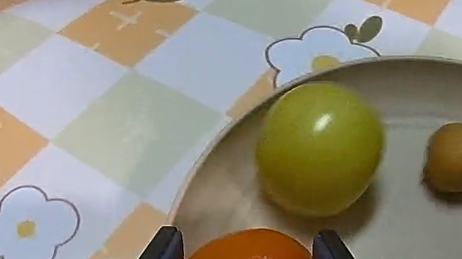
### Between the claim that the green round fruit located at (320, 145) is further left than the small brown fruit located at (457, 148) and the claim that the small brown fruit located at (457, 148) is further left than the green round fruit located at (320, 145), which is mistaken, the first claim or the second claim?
the second claim

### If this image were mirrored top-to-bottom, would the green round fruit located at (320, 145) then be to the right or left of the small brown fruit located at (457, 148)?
left

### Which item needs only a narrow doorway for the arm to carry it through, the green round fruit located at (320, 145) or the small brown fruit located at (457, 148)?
the small brown fruit

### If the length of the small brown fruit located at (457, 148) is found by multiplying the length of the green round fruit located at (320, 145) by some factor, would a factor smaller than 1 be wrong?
no

